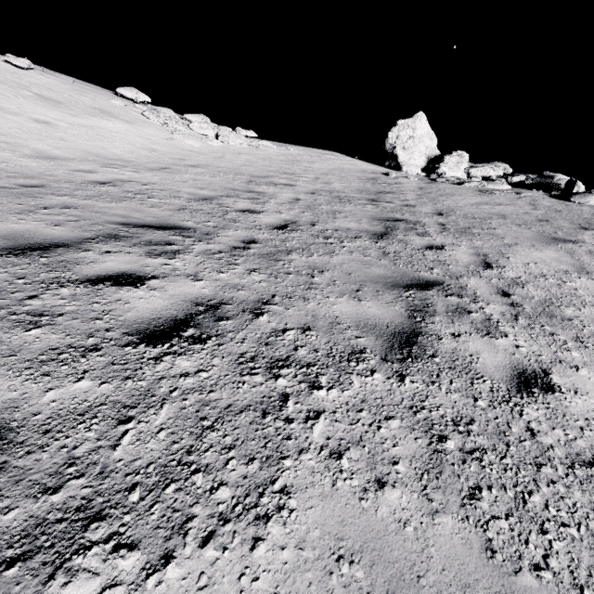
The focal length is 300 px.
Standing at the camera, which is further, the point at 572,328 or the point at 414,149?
the point at 414,149

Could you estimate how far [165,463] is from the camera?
1521mm

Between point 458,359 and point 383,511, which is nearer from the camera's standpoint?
point 383,511

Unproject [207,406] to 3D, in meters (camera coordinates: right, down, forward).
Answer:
(-0.57, 0.70, 1.89)

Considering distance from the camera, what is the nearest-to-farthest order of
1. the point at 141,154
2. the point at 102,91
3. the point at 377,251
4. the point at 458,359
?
the point at 458,359 → the point at 377,251 → the point at 141,154 → the point at 102,91

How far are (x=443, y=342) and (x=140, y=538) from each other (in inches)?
114

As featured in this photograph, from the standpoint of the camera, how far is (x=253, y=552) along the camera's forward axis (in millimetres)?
1250

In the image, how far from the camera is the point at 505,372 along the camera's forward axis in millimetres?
2777

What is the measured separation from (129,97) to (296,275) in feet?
59.8

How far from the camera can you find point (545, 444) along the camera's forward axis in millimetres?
2094

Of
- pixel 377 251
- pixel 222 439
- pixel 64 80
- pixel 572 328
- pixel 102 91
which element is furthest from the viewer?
pixel 102 91

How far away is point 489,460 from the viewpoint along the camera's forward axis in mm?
1883

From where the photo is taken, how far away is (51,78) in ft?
43.2

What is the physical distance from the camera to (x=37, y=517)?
1.23 metres

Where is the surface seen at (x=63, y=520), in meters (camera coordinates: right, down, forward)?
(-0.97, 0.93, 1.24)

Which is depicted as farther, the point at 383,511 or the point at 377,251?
the point at 377,251

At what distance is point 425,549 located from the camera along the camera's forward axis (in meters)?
1.37

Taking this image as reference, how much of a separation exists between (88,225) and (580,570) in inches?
222

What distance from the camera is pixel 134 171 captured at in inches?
314

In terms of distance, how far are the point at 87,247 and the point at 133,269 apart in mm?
794

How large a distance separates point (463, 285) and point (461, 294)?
1.44 feet

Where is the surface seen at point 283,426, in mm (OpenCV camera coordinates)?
(-84, 807, 1852)

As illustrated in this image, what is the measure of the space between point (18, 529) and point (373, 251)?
17.8 feet
